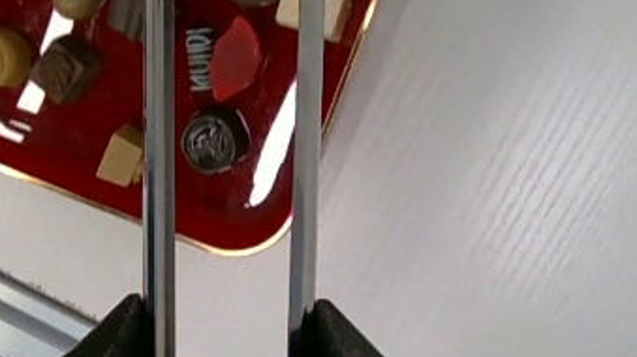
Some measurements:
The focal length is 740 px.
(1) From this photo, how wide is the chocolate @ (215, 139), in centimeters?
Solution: 2.8 centimeters
